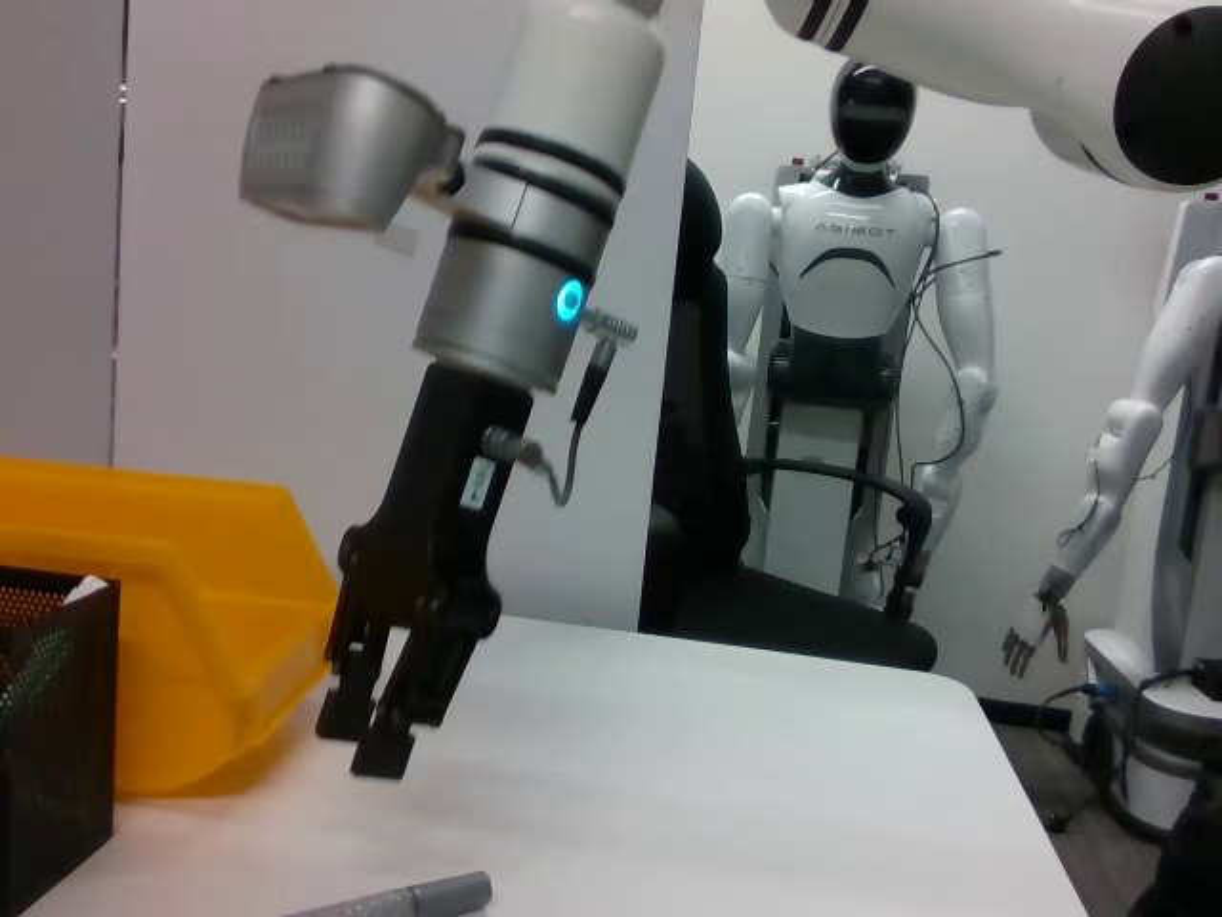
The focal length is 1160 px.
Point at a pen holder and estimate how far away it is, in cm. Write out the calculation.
Pixel: (58, 648)
Endpoints: (59, 575), (59, 881)
Apparent span = 881 - 575 = 306 px
Physical span ~ 11.7 cm
Distance = focal length * physical span / apparent span = 1160 * 11.7 / 306 = 44.4 cm
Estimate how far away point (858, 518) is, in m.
2.552
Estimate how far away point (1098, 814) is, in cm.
244.5
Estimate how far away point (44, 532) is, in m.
0.482
